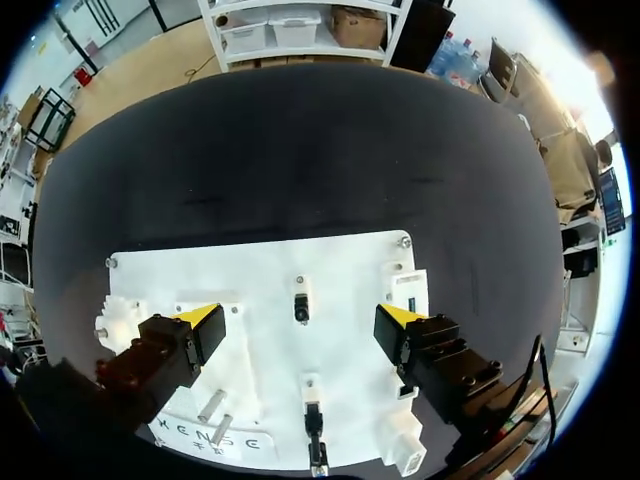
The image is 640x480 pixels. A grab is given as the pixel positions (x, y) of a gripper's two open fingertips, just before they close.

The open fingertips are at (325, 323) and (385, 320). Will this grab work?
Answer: No

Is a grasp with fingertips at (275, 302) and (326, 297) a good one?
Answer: Yes

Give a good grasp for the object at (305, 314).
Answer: [[279, 304], [323, 302]]

